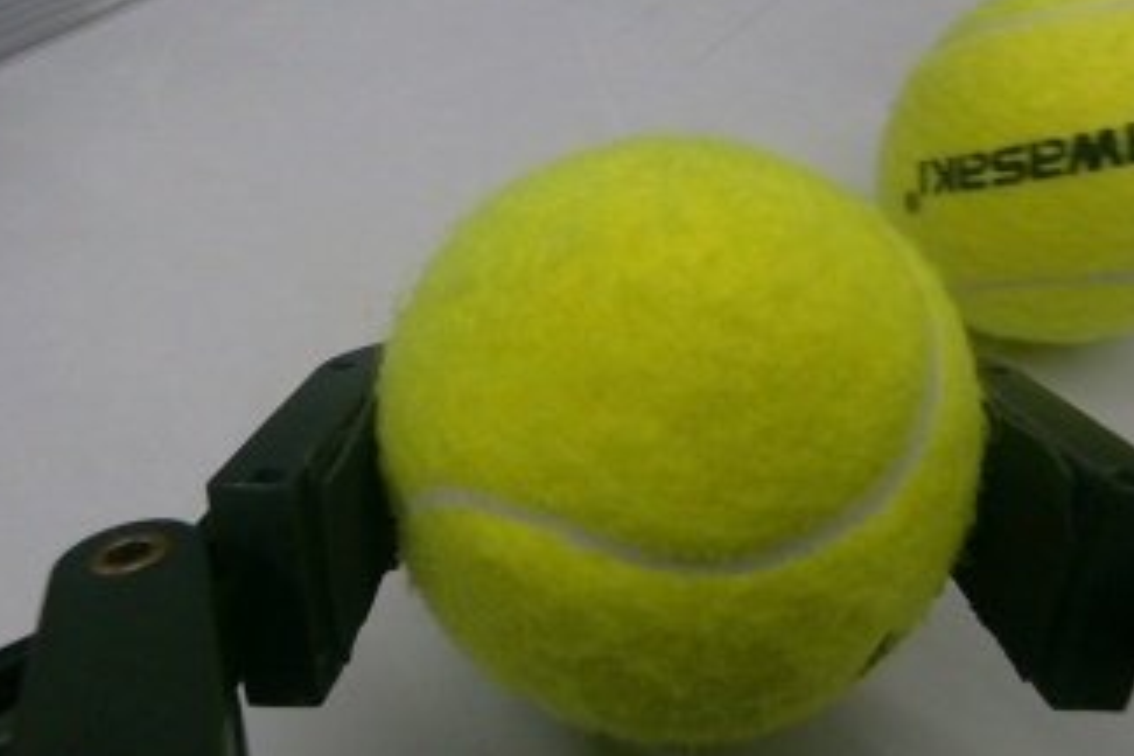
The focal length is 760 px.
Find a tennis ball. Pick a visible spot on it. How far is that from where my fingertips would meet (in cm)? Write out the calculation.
Where the fingertips would meet: at (657, 418), depth: about 11.2 cm
Tennis ball: at (677, 397), depth: about 4.9 cm
Ahead = object depth - fingertip depth = 4.9 - 11.2 = -6.3 cm
Right of the fingertips: about -0.4 cm
Down from the fingertips: about -0.5 cm
Total distance = sqrt(ahead^2 + right^2 + down^2) = sqrt((-6.3)^2 + (-0.4)^2 + (-0.5)^2) = 6.3 cm
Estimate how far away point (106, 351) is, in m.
0.167
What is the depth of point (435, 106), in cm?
22.4
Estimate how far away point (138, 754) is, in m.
0.042
